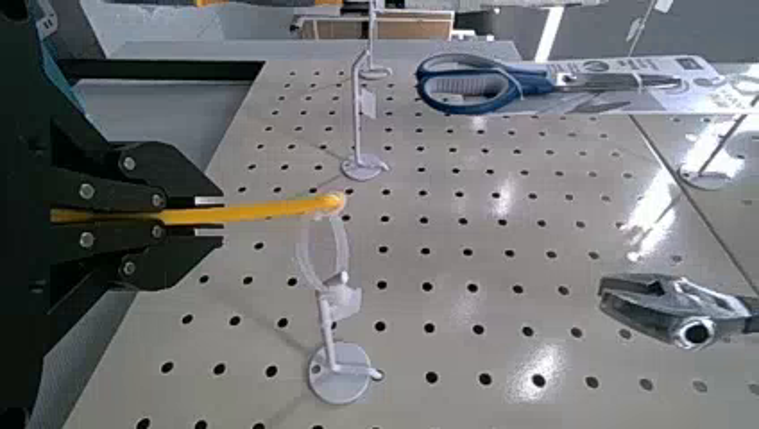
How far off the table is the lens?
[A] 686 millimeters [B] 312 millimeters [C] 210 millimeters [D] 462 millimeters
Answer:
C
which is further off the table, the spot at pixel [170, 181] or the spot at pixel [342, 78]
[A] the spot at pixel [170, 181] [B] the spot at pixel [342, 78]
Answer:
A
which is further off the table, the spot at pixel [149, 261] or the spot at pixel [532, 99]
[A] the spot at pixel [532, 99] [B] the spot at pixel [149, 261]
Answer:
B
